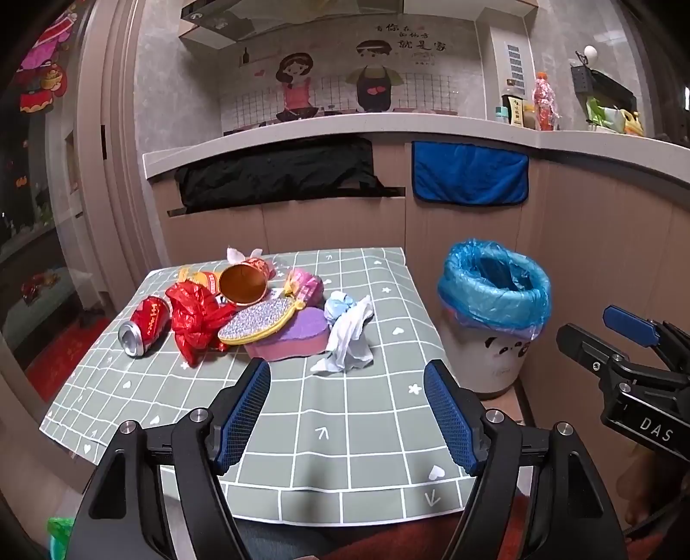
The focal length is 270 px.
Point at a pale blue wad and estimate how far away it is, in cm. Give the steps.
Location: (338, 303)
Edge pixels: (325, 317), (347, 294)
Span in the image = sqrt((347 - 325)^2 + (317 - 294)^2) = 32 px
Physical span: about 3.8 cm
Distance = focal length * physical span / span in the image = 270 * 3.8 / 32 = 32.1 cm
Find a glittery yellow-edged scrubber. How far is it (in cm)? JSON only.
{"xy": [258, 321], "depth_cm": 30.9}
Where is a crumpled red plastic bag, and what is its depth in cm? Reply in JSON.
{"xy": [194, 323], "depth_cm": 28.3}
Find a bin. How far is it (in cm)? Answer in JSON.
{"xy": [491, 318], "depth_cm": 42.2}
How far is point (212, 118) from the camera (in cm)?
106.1
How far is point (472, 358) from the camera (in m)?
0.49
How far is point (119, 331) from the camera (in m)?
0.30
